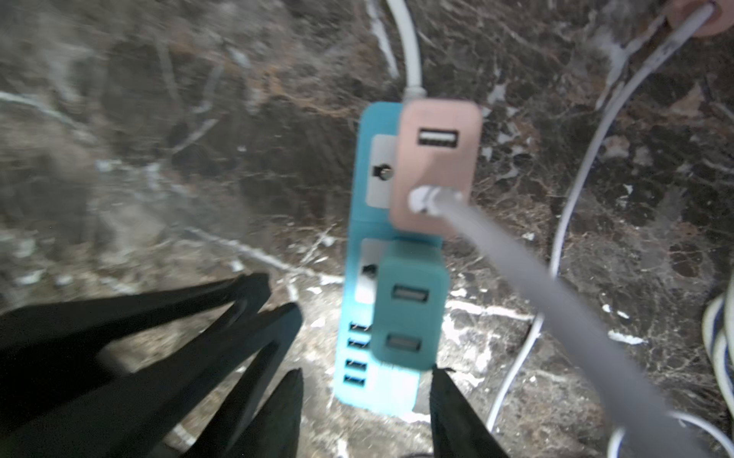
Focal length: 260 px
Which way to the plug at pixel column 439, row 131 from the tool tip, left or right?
right

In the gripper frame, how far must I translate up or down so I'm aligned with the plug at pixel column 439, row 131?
Up: 3.1 inches.

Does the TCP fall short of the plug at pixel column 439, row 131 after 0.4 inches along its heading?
Yes.

